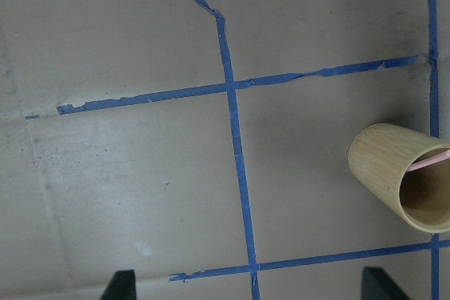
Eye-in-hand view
### For alignment with the tan cup, what lateral step should the arm take?
Right by 0.209 m

### Tell me how far into the scene the tan cup sits, measured from the camera.
0.385 m

